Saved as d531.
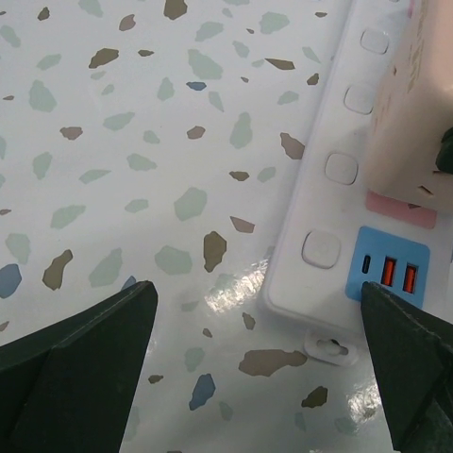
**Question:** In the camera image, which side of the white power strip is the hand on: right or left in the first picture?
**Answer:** left

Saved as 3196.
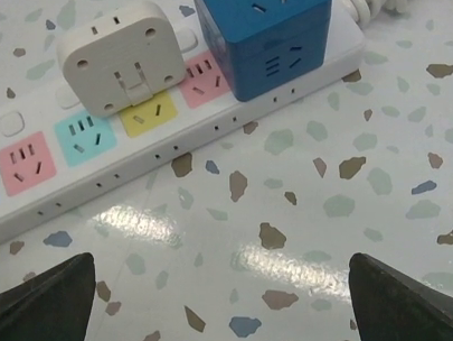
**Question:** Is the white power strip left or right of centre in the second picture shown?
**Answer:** left

